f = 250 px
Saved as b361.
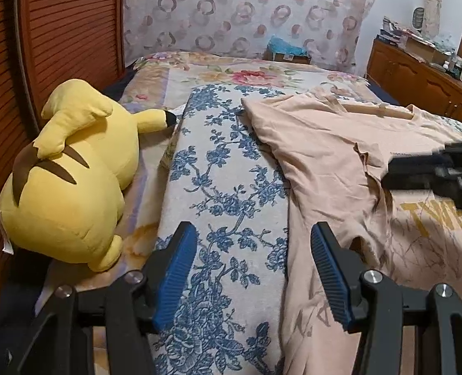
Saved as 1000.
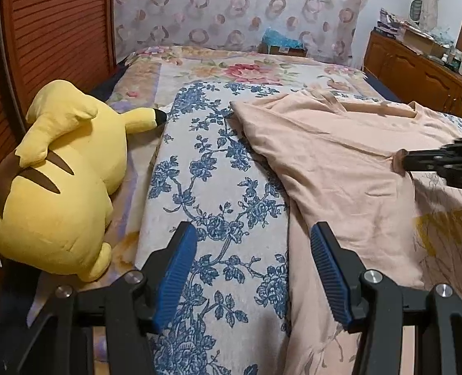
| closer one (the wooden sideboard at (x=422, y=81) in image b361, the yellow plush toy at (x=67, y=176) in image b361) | yellow plush toy |
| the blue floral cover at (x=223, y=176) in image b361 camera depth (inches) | 9 |
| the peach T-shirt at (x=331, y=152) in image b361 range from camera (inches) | 11 |
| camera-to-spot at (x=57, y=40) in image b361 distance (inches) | 21 |
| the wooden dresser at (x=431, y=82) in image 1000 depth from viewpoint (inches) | 49 |
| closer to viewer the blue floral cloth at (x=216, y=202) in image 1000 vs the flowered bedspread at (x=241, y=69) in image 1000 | blue floral cloth |
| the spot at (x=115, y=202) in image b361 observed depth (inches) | 17 |
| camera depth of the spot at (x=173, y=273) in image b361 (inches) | 4 |
